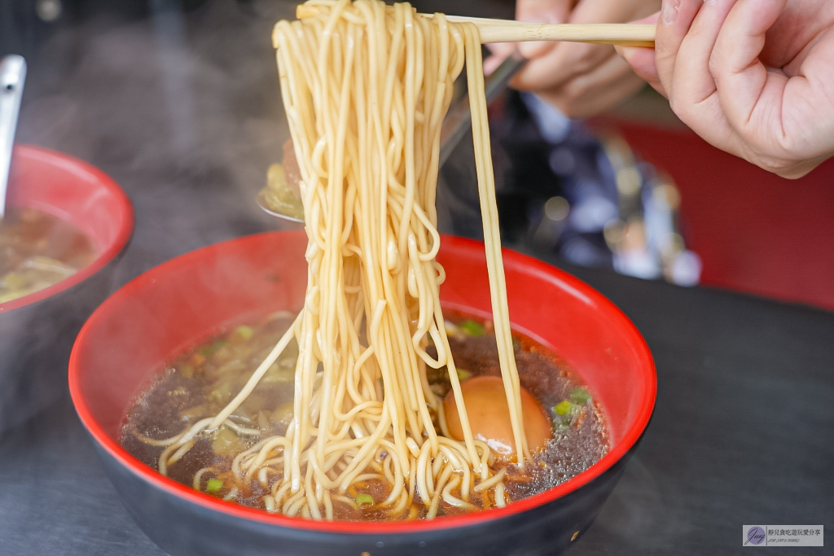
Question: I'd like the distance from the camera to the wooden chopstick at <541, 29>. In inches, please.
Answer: About 11.2 inches from the camera.

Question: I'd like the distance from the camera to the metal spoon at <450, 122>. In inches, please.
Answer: About 14.6 inches from the camera.

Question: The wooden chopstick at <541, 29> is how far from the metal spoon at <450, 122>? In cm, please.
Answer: About 9.3 centimeters apart.

